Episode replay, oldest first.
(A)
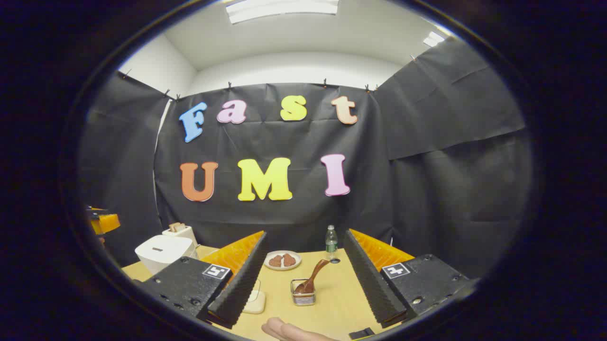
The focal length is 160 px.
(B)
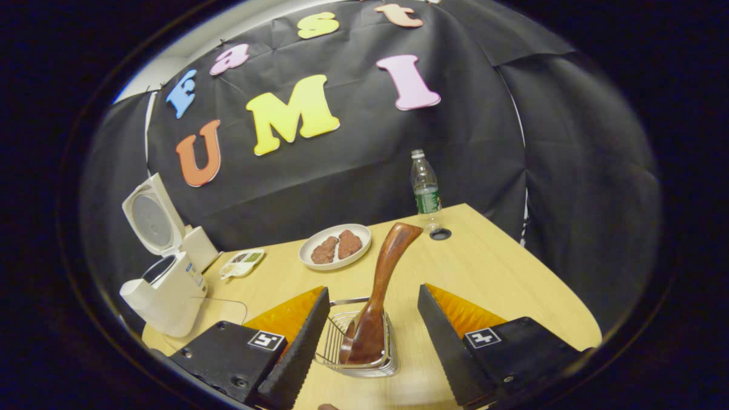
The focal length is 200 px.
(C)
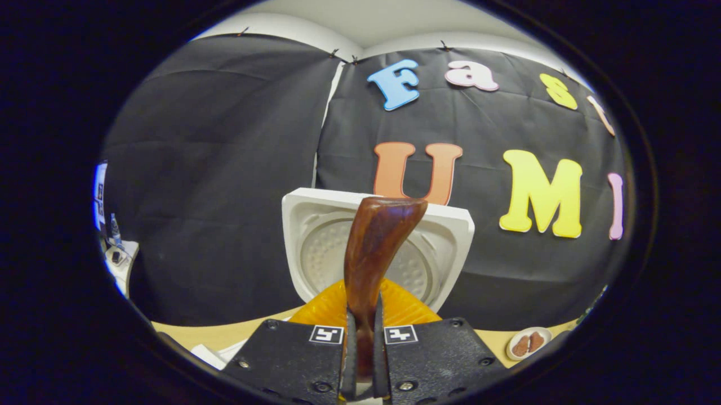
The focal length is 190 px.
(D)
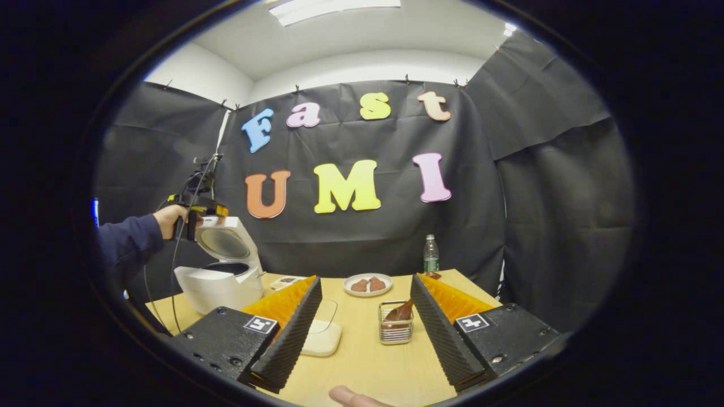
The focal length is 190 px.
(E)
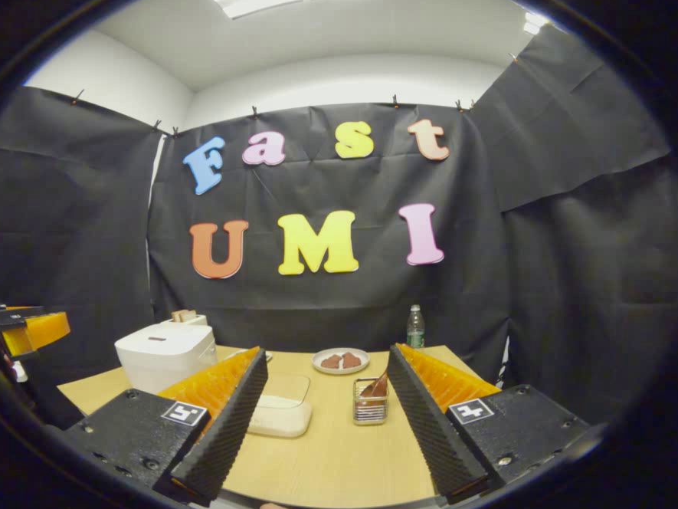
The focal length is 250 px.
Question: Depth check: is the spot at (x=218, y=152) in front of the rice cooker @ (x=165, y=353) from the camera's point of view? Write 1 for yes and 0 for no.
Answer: 0

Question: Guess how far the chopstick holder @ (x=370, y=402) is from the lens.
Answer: About 44 centimeters from the camera.

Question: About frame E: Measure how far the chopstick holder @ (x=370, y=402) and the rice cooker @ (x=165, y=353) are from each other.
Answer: It's about 49 centimeters.

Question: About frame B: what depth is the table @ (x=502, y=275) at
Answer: Maybe 26 centimeters.

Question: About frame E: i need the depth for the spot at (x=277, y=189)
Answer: Looks like 114 centimeters.

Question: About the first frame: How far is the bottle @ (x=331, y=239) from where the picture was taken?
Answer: The depth is 69 centimeters.

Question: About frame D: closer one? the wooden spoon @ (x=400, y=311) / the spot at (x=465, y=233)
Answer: The wooden spoon @ (x=400, y=311) is nearer the lens.

